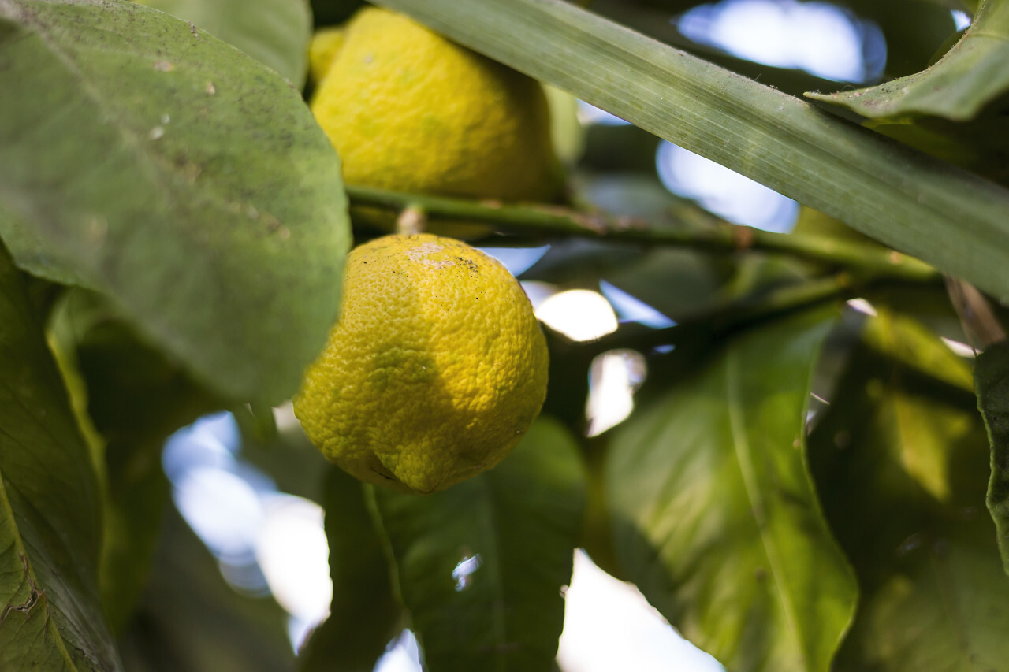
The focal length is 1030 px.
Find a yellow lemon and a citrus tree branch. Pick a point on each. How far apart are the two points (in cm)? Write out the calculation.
Yellow lemon: pixel (424, 365), depth ≈ 23.3 cm
Citrus tree branch: pixel (653, 234), depth ≈ 31.9 cm
Difference across the image ≈ 7.5 cm
Depth difference = 31.9 − 23.3 = 8.6 cm
Straight-line distance = √(difference across the image² + depth difference²) = √(7.5² + 8.6²) = 11.4 cm
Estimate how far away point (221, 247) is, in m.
0.19
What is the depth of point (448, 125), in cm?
28.8
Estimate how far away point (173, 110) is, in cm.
20.0
